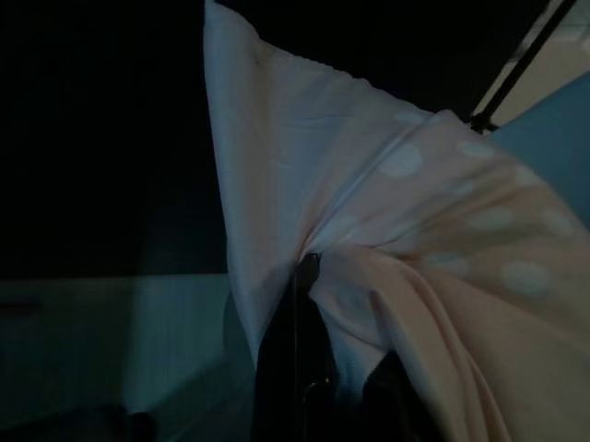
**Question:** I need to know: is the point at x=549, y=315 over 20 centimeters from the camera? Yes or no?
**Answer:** No

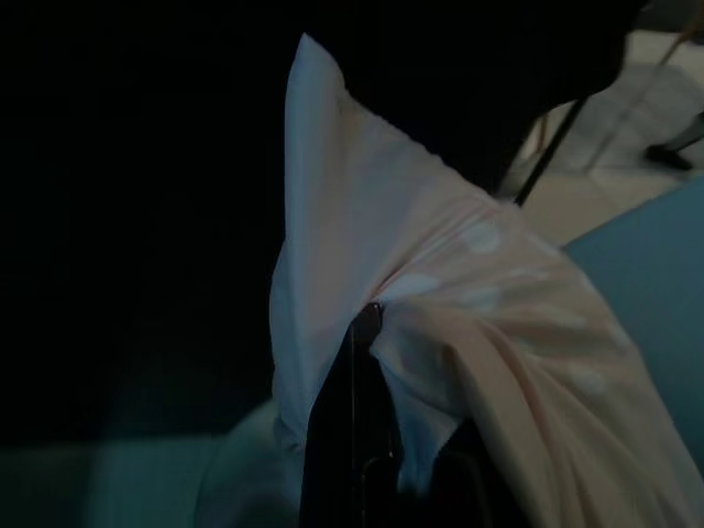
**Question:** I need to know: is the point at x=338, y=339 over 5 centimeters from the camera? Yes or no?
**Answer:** Yes

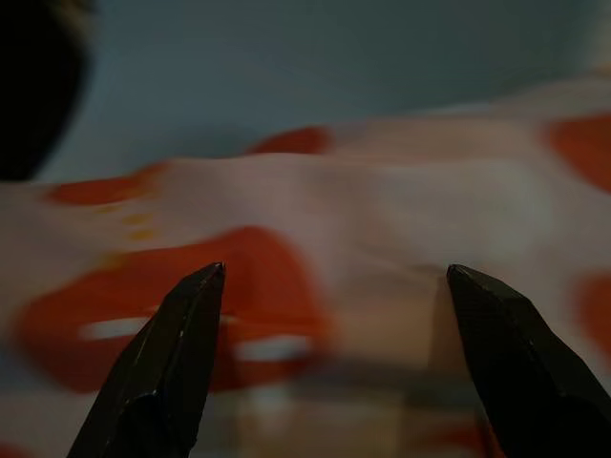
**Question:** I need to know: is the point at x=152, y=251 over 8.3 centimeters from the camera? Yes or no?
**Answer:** Yes

